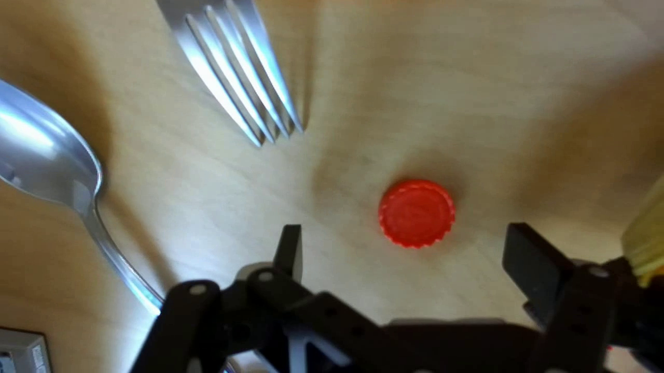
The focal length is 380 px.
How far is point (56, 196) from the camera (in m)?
0.161
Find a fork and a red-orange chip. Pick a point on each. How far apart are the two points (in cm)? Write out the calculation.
Fork: at (234, 68), depth ≈ 13.2 cm
Red-orange chip: at (416, 214), depth ≈ 16.3 cm
Gap in the image plane ≈ 8.8 cm
Depth gap = 16.3 - 13.2 = 3.1 cm
Total distance = sqrt(gap in the image plane^2 + depth gap^2) = sqrt(8.8^2 + 3.1^2) = 9.3 cm
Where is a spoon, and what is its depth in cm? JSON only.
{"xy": [47, 151], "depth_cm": 14.9}
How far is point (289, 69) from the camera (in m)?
0.142
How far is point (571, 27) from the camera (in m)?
0.133
